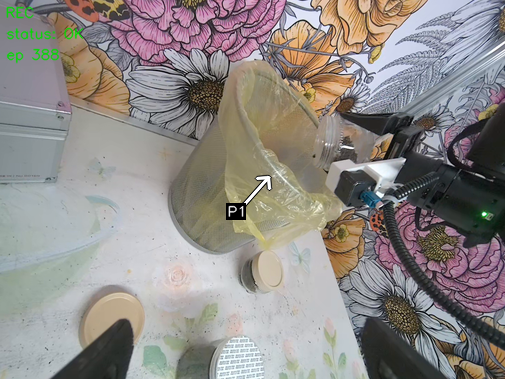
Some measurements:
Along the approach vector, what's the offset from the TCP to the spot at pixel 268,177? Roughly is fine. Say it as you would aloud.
twenty-two centimetres

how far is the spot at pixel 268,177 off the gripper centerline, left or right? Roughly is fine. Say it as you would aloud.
right: two centimetres

